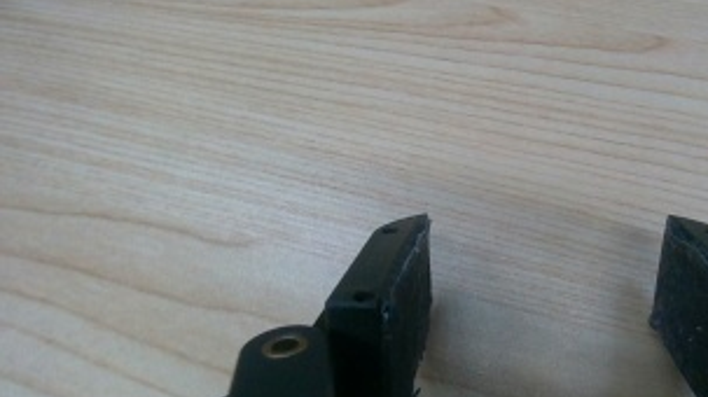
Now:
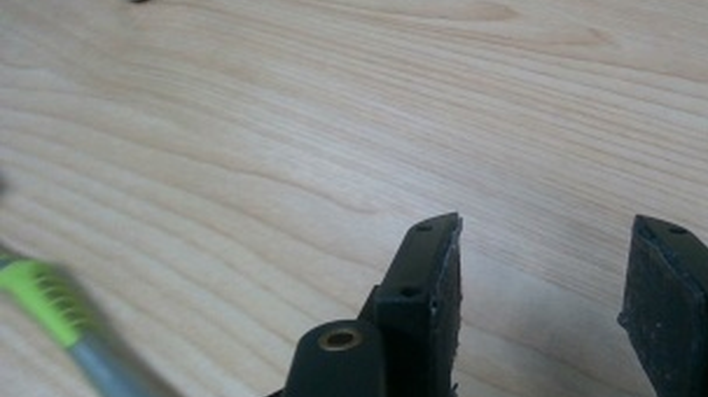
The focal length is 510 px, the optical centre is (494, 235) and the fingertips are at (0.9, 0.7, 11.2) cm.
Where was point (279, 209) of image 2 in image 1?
[118, 256]
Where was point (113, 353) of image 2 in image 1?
out of view
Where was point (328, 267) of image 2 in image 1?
[191, 323]
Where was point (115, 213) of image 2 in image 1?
out of view
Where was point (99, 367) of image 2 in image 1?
out of view
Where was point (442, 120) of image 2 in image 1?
[328, 122]
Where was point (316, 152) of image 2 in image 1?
[167, 179]
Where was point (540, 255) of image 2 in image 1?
[464, 267]
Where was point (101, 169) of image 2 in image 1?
out of view
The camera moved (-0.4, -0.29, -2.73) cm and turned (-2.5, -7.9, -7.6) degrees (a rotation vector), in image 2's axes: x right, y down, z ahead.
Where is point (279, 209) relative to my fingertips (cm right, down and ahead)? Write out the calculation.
In image 1: (118, 256)
Lens distortion: small
With the camera's turn undone = (118, 256) rotated by (2.5, 7.9, 7.6) degrees = (218, 192)
Parallax in x = 218 − 279 = -61 px
Pixels from centre = 218 − 494 = -276 px
Depth = (focal length × move right − pixels from centre × move ahead) / parallax = (510 × (-0.4) − (-276) × (-2.73)) / (-61) = (-204 − 753.48) / (-61) = -957.48 / (-61) = 15.7 cm
Right of the camera = (x − centre x) × depth / focal length = (279 − 494) × 15.7 / 510 = -6.6 cm
Down from the camera = (y − centre y) × depth / focal length = (209 − 235) × 15.7 / 510 = -0.8 cm
From the fingertips = (right, down, depth) − fingertips = (-6.6, -0.8, 15.7) − (0.9, 0.7, 11.2) = (-7.5, -1.5, 4.5) cm
Between the fingers? no
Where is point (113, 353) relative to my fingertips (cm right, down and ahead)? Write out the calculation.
In image 1: out of view, so can't triangulate
Estimated depth ≈ 12.9 cm
Right of the camera ≈ -9.8 cm
Down from the camera ≈ 3.0 cm
From the fingertips = (right, down, depth) − fingertips = (-9.8, 3.0, 12.9) − (0.9, 0.7, 11.2) = (-10.7, 2.3, 1.7) cm
Between the fingers? no
